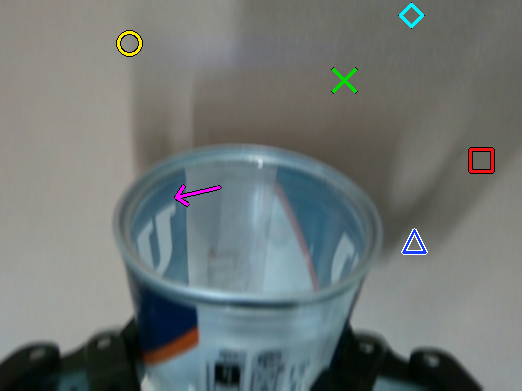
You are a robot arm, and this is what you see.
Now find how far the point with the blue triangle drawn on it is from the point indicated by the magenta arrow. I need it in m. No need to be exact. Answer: approximately 0.10 metres
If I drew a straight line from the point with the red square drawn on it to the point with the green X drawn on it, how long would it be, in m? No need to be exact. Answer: approximately 0.06 metres
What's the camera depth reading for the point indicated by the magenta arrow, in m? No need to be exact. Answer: approximately 0.13 metres
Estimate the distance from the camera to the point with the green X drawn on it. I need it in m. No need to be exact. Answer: approximately 0.11 metres
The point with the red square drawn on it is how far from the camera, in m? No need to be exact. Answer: approximately 0.12 metres
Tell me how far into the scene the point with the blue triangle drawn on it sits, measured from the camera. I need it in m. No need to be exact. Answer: approximately 0.14 metres
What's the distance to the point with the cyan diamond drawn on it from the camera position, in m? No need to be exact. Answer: approximately 0.10 metres
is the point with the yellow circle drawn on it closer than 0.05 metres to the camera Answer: no
